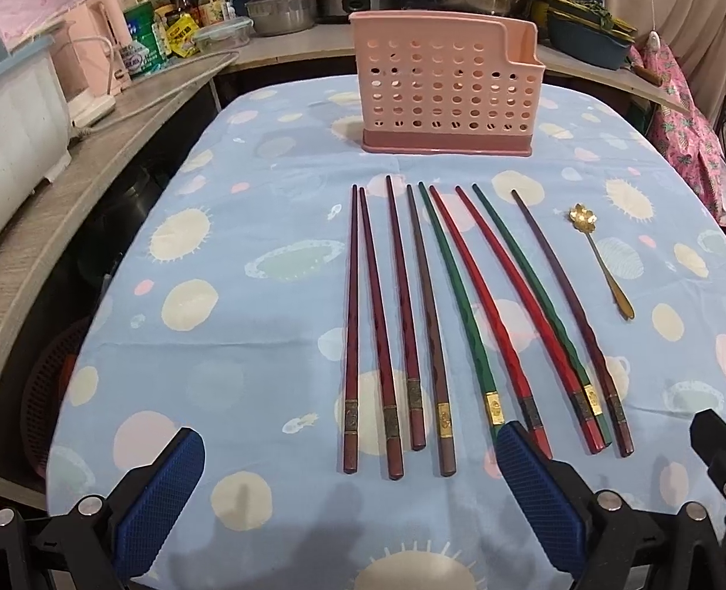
Along the viewing direction, how far away is the blue spotted tablecloth seen at 241,270 (cm)? Answer in JSON.
=> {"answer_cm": 26.4}
Is it the small gold spoon seen at 601,261 or the pink perforated utensil holder seen at 446,90 that's closer to the camera? Answer in JSON.
=> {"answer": "small gold spoon"}
Does the spot at pixel 619,148 or the spot at pixel 596,231 sit farther from the camera? Answer in JSON.
=> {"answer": "spot at pixel 619,148"}
Quick one: depth of the spot at pixel 204,247 (cm)? Answer in JSON.
=> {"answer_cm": 28.5}
In this picture, how far from the camera is the spot at pixel 365,549 (cm)? Answer in JSON.
=> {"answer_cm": 14.5}
closer to camera: the spot at pixel 269,515 or the spot at pixel 104,301? Answer in JSON.
=> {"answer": "spot at pixel 269,515"}
Camera distance of the spot at pixel 393,63 (cm)? Answer in JSON.
=> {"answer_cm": 28.1}
